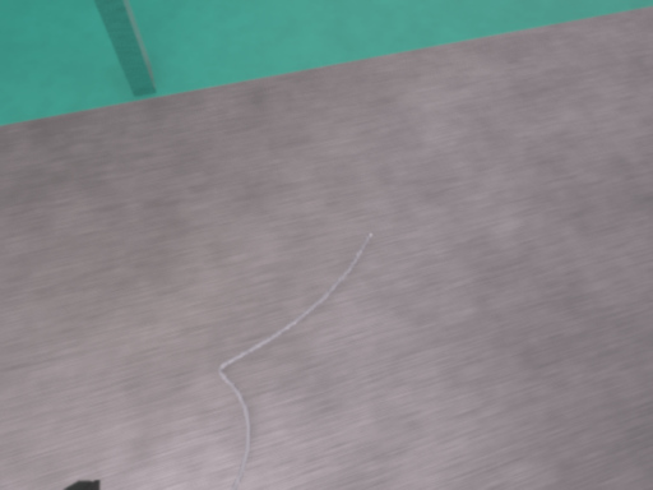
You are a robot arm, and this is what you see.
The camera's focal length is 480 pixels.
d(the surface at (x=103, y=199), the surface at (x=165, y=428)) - 20.3cm
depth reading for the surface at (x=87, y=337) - 35.5cm
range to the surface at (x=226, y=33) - 178.3cm
